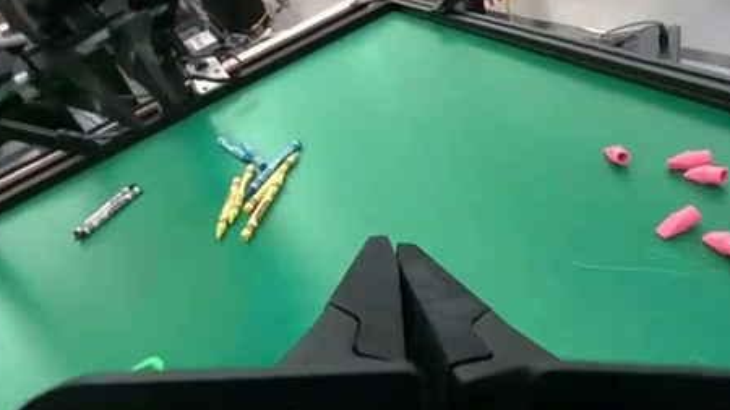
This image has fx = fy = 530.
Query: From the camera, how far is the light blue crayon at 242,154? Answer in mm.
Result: 608 millimeters.
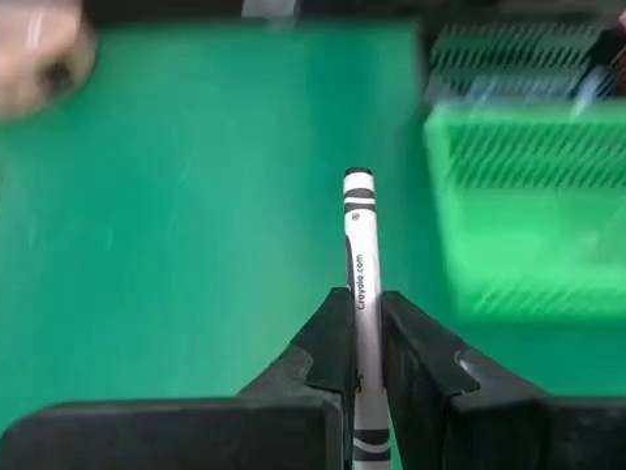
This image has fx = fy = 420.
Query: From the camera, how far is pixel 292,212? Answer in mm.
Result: 274 millimeters.
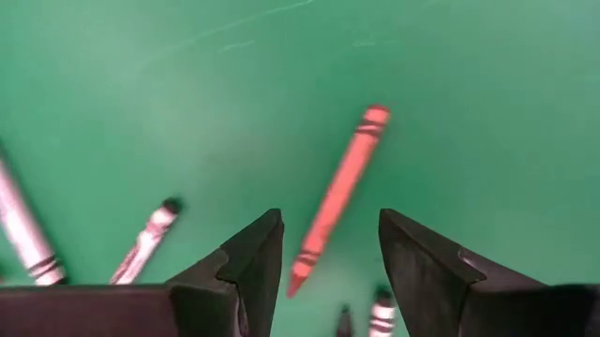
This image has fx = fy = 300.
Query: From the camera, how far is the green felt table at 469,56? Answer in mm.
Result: 141 millimeters.
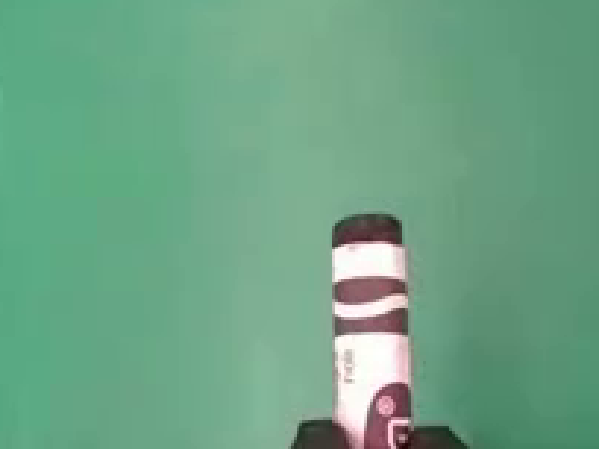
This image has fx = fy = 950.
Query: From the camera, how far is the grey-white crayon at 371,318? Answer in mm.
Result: 105 millimeters.
